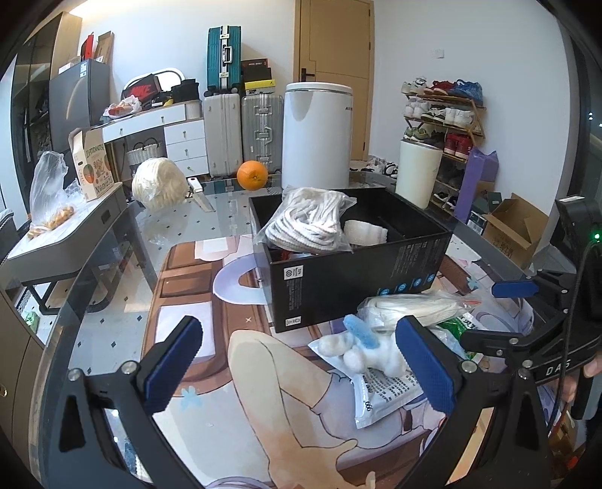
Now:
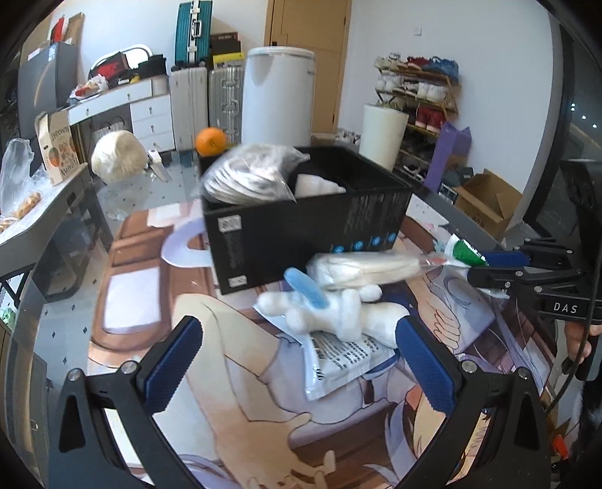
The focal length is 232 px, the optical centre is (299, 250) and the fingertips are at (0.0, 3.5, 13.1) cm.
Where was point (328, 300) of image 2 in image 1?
[379, 341]
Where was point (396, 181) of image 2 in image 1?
[438, 227]
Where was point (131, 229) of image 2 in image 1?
[178, 260]
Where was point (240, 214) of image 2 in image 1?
[303, 264]
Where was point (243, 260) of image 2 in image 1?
[300, 303]
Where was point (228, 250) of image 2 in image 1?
[289, 295]
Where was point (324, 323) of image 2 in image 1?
[373, 361]
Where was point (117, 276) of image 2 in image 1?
[167, 307]
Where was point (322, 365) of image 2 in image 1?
[370, 398]
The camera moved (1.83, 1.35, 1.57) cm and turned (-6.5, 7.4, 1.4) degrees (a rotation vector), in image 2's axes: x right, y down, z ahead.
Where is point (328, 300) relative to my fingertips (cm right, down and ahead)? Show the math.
In image 1: (379, 341)
Lens distortion: too large to triangulate
Depth ≈ 13.5 cm
Right of the camera = (x − centre x) × depth / focal length = (328 − 299) × 13.5 / 232 = 1.7 cm
Down from the camera = (y − centre y) × depth / focal length = (300 − 250) × 13.5 / 232 = 2.9 cm
From the fingertips = (right, down, depth) − fingertips = (1.7, 2.9, 13.5) − (0.0, 3.5, 13.1) = (1.7, -0.6, 0.4) cm
Between the fingers? maybe
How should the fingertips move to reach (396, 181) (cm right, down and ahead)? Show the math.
In image 1: (438, 227)
Lens distortion: too large to triangulate
Depth ≈ 19.9 cm
Right of the camera ≈ 9.2 cm
Down from the camera ≈ -6.5 cm
From the fingertips = (right, down, depth) − fingertips = (9.2, -6.5, 19.9) − (0.0, 3.5, 13.1) = (9.2, -10.0, 6.8) cm
Between the fingers? no
